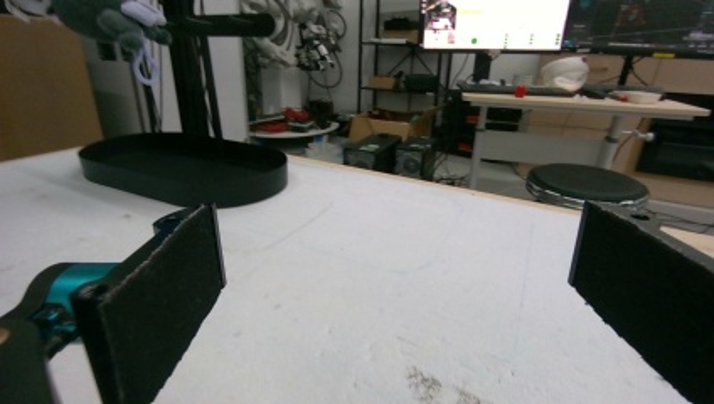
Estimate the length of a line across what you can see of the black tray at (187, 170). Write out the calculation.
Physical span ≈ 25.2 cm
Edges: (83, 170), (285, 170)
Span in the image = 285 − 83 = 202 px
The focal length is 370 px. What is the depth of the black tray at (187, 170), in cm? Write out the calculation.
Distance = focal length × physical span / span in the image = 370 × 25.2 / 202 = 46.2 cm
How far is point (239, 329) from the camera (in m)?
0.23
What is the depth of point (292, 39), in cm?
289.2
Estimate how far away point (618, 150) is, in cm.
207.7
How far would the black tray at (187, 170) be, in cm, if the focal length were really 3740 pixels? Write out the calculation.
Distance = focal length × physical span / span in the image = 3740 × 25.2 / 202 = 466.6 cm
